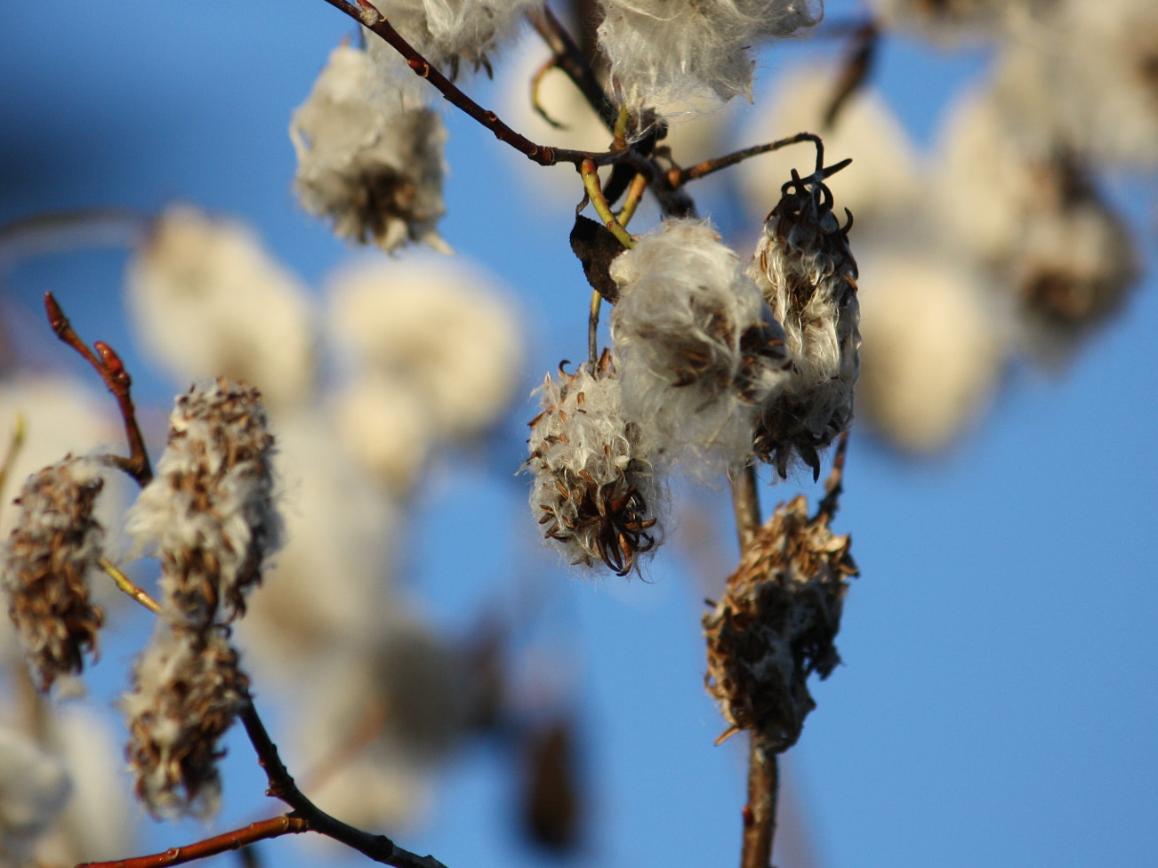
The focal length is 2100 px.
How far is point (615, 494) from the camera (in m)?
0.213
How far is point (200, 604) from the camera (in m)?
0.211
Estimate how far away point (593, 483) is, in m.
0.212
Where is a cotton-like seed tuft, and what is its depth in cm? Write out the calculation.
Position in the image: (809, 325)
Endpoints: (809, 180), (809, 467)
Size in the image = 467 - 180 = 287 px
True size ≈ 2.9 cm
Distance = focal length × true size / size in the image = 2100 × 2.9 / 287 = 21.2 cm
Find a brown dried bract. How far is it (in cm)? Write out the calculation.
Position in the image: (778, 625)
Endpoints: (754, 738), (808, 502)
Size in the image = √((808 - 754)² + (738 - 502)²) = 242 px
True size ≈ 2.6 cm
Distance = focal length × true size / size in the image = 2100 × 2.6 / 242 = 22.6 cm
